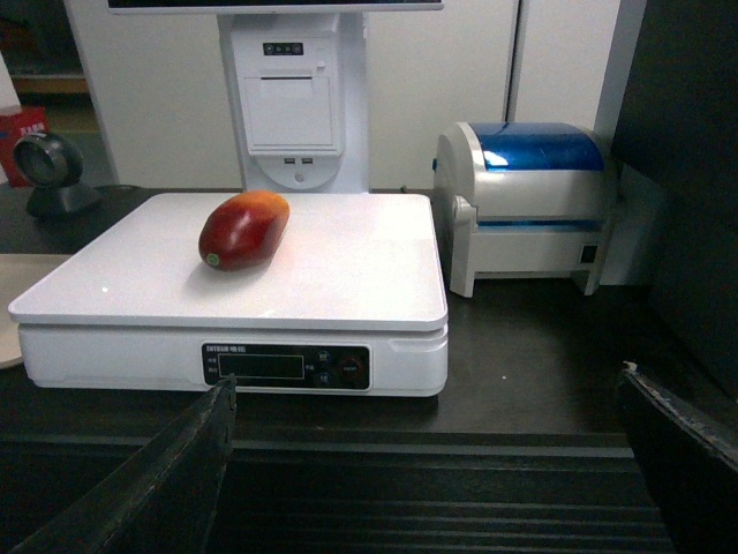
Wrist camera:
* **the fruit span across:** 63 mm
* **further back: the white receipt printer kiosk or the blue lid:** the white receipt printer kiosk
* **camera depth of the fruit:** 387 mm
